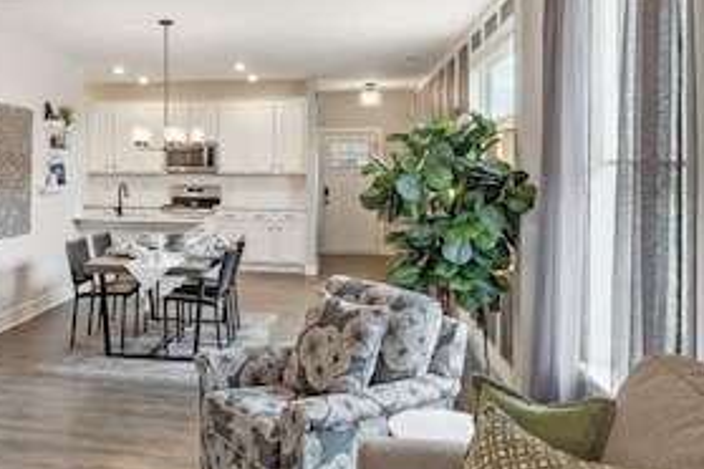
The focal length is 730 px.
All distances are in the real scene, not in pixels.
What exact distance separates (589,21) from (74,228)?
6276mm

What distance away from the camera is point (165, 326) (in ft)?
20.0

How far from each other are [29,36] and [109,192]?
4.21 m

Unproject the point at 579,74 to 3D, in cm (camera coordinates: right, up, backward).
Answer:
(90, 68, -330)

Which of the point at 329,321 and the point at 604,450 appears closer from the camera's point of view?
the point at 604,450

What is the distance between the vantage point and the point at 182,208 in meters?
10.1

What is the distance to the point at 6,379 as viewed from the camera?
469 cm

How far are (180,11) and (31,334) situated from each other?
121 inches

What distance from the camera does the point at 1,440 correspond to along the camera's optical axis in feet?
12.0

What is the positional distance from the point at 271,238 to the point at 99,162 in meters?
2.73

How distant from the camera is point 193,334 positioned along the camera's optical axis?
6353 millimetres

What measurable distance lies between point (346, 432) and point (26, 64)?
5.35m

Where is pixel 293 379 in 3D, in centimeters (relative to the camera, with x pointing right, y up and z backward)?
(-28, -63, -328)

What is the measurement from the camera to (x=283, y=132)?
1009 centimetres

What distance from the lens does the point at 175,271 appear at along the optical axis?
555 centimetres

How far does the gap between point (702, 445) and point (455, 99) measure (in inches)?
254

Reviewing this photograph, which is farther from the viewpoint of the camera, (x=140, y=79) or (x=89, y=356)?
(x=140, y=79)

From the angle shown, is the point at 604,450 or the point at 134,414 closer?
the point at 604,450

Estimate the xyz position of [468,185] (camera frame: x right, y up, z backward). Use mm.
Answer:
(558, 266, -4021)

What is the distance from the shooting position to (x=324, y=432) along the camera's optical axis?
9.11 feet

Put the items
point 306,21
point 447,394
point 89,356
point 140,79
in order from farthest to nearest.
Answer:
1. point 140,79
2. point 306,21
3. point 89,356
4. point 447,394

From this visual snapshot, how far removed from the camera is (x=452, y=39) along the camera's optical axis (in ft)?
24.4

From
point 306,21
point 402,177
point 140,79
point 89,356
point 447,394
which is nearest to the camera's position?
point 447,394
